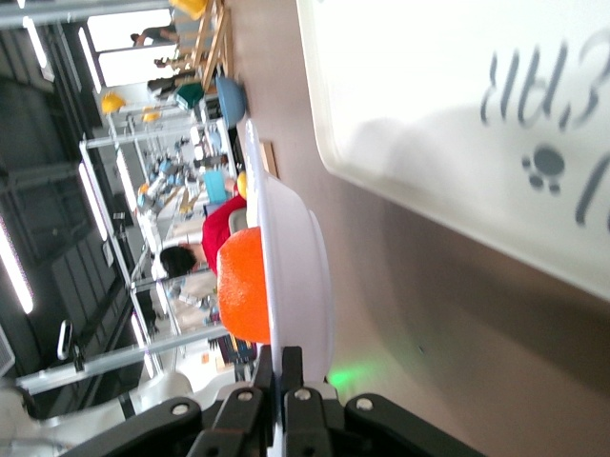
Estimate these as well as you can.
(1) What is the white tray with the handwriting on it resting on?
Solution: The white tray is resting on the brown tabletop.
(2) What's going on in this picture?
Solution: A black gripper is at the edge of a white dish with a bright orange object by it, above a brown table in a busy workshop with metal frames and people in the background.
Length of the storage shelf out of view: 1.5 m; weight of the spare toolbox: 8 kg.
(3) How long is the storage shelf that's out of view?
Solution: The storage shelf is 1.5 m long.
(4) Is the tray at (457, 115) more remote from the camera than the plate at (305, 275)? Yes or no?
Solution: yes
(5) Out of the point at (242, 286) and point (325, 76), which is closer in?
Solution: the point at (242, 286)
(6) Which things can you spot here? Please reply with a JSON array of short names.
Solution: ["black gripper", "white dish", "orange spongy object", "white tray with writing", "brown tabletop", "person in red", "metal frames", "ceiling lights"]
